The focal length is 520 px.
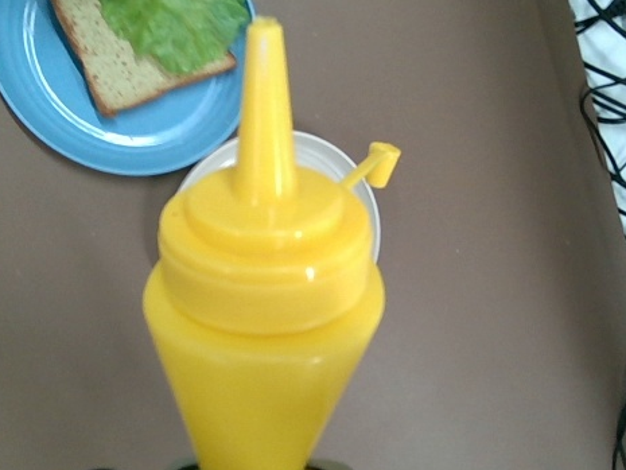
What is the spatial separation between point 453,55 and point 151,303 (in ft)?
1.628

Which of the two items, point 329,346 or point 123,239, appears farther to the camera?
point 123,239

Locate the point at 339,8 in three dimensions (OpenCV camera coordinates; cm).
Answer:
(2.4, -20.1, 46.6)

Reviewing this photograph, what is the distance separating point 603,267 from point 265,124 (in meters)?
0.680

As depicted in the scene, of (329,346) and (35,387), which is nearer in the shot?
(329,346)

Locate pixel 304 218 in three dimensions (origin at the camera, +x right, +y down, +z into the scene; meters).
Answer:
(-0.001, -0.003, 0.082)

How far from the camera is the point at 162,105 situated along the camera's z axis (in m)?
0.421

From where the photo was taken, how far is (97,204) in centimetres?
42.6

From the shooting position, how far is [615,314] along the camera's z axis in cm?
67.5

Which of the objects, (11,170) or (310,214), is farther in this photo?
(11,170)

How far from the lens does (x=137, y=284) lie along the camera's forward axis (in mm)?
450

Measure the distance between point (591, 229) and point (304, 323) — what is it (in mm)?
643

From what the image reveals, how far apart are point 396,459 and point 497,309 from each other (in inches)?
8.24

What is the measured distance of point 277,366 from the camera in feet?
0.268

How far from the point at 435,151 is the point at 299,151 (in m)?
0.154

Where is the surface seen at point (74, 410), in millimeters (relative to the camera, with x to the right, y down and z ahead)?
(-211, 155, 451)

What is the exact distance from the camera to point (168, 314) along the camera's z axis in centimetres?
8.4

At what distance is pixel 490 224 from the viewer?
572 millimetres

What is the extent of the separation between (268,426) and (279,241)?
0.034 meters

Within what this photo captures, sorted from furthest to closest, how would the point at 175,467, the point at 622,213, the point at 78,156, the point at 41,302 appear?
1. the point at 622,213
2. the point at 41,302
3. the point at 78,156
4. the point at 175,467

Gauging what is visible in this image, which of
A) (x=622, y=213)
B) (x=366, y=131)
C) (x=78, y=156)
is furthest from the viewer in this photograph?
(x=622, y=213)

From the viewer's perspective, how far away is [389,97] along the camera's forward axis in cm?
50.0

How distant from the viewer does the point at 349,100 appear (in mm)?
486
